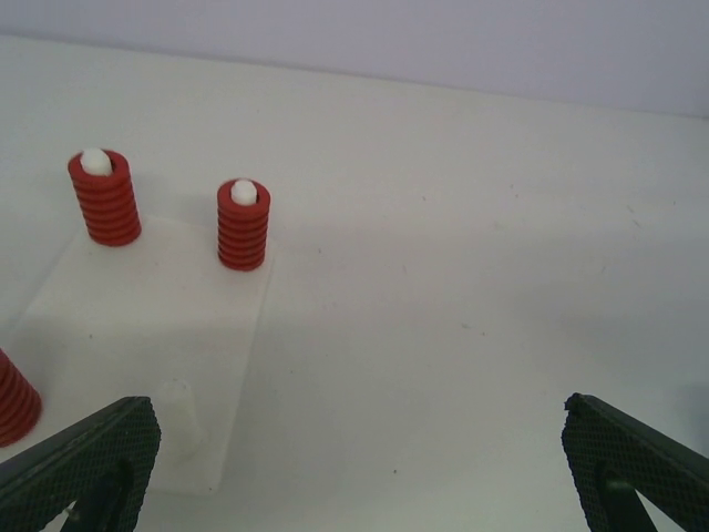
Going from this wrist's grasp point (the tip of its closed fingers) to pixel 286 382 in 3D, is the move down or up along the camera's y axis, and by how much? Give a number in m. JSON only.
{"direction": "down", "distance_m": 0.030}

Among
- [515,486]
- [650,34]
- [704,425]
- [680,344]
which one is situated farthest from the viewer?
[650,34]

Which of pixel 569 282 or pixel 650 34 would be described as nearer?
pixel 569 282

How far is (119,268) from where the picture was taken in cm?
26.1

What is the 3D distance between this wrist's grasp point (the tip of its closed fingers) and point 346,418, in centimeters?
15.6

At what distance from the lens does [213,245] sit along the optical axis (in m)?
0.288

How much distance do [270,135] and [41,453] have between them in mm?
361

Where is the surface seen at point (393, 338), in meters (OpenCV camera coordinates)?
(0.027, 0.044, 0.284)

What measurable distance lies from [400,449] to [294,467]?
59mm

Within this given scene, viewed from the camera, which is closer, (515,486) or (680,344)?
(515,486)

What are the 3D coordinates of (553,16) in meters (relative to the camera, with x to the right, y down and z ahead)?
(0.228, -0.289, 0.488)

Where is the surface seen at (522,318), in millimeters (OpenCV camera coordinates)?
(125, 35, 319)

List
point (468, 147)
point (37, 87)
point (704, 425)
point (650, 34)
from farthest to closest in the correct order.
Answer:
1. point (650, 34)
2. point (468, 147)
3. point (37, 87)
4. point (704, 425)

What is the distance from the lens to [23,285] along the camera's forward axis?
252mm

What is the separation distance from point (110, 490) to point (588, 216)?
17.58 inches

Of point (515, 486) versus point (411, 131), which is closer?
point (515, 486)

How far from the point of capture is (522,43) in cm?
50.9

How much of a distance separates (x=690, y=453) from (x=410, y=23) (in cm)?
50.4

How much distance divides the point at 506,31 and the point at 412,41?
11.1 cm

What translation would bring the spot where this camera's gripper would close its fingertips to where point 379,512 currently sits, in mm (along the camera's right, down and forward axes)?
(13, 87, 121)

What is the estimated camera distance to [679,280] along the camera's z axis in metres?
0.387

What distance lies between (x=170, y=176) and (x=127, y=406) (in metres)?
0.284

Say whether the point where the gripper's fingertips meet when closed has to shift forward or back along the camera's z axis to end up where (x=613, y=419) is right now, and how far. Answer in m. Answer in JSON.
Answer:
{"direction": "back", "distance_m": 0.017}

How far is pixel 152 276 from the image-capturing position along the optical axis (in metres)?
0.264

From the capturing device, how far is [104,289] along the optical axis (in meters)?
0.251

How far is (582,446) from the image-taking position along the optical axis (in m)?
0.087

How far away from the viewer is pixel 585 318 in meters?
0.333
